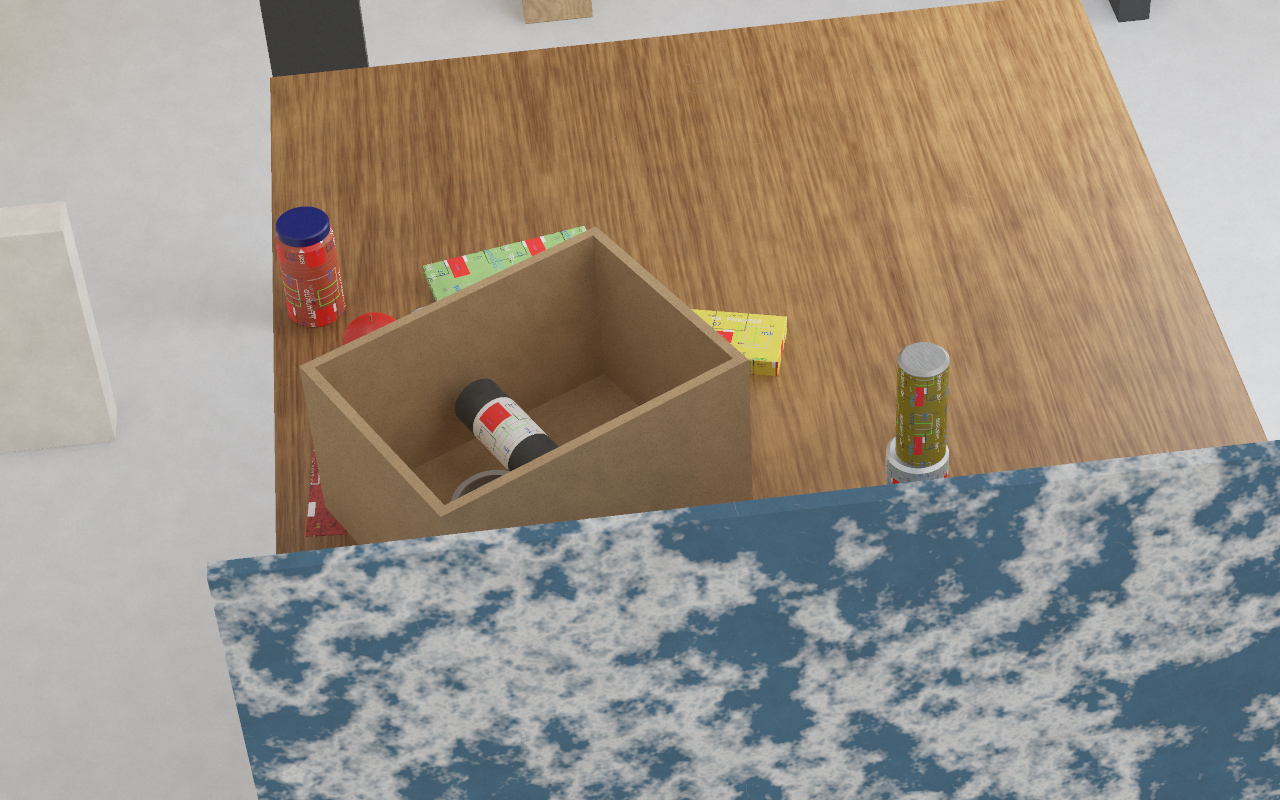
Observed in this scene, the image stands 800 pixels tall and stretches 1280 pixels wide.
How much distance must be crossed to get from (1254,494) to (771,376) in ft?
2.686

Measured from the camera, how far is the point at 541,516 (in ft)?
9.259

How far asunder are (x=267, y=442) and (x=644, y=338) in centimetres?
158.1

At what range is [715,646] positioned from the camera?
256.3 cm

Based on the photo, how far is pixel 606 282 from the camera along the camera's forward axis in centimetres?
308.4

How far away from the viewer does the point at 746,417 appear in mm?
2939

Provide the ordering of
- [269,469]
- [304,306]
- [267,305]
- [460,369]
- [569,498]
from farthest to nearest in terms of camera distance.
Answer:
1. [267,305]
2. [269,469]
3. [304,306]
4. [460,369]
5. [569,498]

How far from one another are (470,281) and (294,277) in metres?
0.231

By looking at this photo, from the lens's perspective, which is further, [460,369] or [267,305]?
[267,305]

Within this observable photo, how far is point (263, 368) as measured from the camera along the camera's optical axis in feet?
15.226

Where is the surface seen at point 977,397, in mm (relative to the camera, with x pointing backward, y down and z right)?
(-3147, -3, 406)

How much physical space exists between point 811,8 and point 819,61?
174.7 centimetres

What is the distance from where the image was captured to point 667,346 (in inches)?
118.80

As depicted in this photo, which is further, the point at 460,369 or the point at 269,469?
the point at 269,469

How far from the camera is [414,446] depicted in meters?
3.077

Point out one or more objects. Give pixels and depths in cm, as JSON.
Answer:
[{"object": "jar", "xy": [309, 267], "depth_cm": 323.1}]

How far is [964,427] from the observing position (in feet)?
10.201

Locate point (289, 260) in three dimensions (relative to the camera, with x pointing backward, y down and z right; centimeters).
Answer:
(-322.8, -17.2, -43.2)
